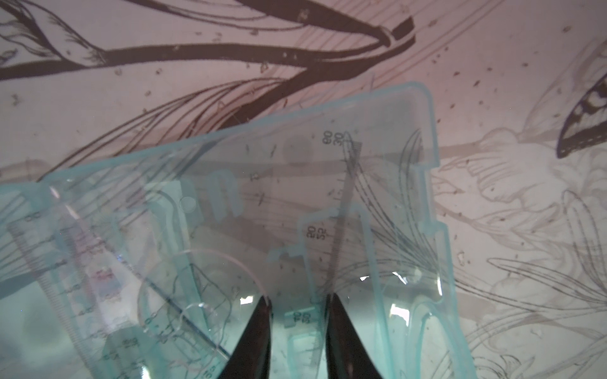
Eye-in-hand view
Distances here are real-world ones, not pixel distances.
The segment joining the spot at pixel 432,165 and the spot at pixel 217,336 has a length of 12.3 centimetres.
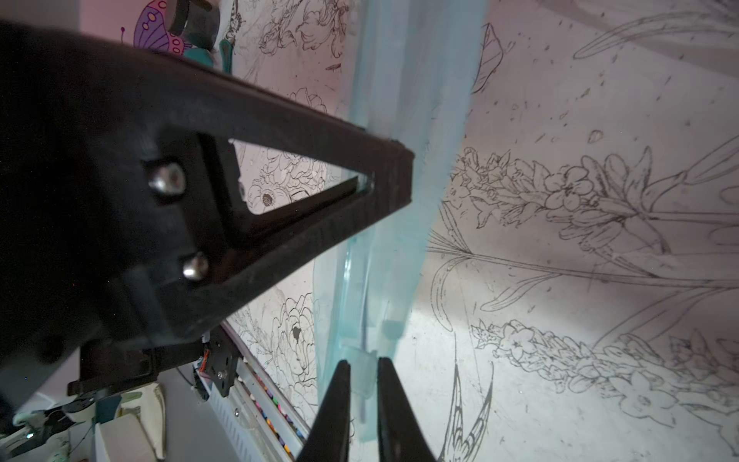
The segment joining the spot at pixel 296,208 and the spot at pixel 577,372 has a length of 16.1 centimetres.
